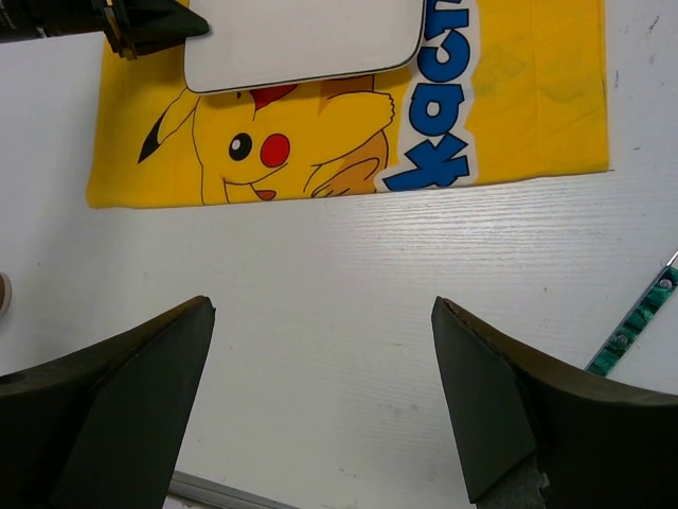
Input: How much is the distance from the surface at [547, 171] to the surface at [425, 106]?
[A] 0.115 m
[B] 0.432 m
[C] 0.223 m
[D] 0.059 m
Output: A
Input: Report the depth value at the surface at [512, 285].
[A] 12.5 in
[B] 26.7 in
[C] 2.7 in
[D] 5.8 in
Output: A
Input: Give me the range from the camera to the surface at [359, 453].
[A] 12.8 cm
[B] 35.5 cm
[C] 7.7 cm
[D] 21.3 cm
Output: B
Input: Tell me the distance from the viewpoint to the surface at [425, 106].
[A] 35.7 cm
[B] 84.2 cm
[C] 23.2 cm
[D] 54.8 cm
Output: A
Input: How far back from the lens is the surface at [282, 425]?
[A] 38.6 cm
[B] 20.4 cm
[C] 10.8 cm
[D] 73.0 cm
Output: A
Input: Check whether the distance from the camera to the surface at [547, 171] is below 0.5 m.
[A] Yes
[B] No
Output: A
